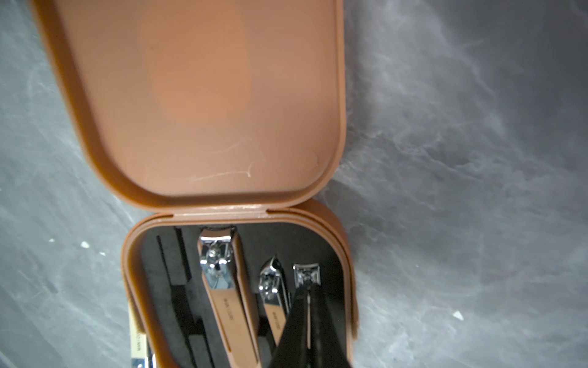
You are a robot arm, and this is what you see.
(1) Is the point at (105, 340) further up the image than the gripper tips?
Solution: No.
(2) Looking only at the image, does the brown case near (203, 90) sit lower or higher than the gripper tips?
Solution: Higher.
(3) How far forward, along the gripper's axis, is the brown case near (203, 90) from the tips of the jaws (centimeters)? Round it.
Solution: 2cm.
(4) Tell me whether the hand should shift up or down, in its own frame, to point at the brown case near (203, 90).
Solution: Up.
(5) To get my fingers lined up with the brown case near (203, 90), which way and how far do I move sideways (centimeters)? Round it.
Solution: 4cm left.
